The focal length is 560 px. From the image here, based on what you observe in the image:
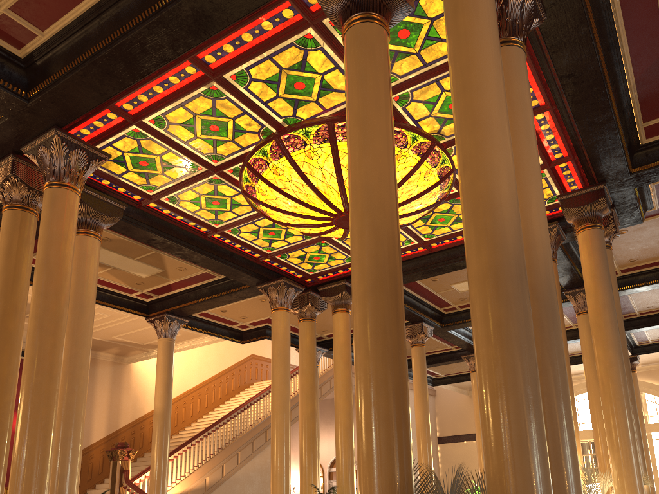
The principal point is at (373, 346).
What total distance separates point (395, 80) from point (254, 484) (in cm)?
1220

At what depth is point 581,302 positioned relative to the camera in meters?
11.8

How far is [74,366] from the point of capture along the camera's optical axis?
6742 millimetres

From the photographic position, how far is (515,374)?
3050 mm

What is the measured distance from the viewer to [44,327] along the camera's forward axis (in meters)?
5.67

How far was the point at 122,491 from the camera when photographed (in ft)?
39.1

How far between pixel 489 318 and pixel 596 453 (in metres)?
9.16

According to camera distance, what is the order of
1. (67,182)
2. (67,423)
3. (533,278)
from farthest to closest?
1. (67,423)
2. (67,182)
3. (533,278)

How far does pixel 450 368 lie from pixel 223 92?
15.7 m

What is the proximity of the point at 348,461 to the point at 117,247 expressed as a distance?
216 inches

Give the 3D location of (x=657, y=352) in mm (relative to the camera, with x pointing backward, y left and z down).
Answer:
(-18419, -9347, 182)

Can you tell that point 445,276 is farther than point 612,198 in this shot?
Yes

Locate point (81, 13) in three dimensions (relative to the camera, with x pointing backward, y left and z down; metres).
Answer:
(-4.97, 2.64, -2.96)

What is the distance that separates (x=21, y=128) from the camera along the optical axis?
19.5 feet

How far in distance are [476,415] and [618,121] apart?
1134 centimetres

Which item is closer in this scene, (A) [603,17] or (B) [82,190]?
(A) [603,17]

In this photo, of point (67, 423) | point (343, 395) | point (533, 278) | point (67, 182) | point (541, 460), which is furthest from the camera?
point (343, 395)

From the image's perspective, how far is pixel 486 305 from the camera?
319cm

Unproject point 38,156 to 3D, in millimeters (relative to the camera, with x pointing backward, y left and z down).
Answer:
(-6158, 3719, -2092)

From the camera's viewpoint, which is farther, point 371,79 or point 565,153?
point 565,153

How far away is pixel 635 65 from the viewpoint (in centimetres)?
597

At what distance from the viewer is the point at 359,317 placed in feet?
11.9

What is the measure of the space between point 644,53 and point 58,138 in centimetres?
622
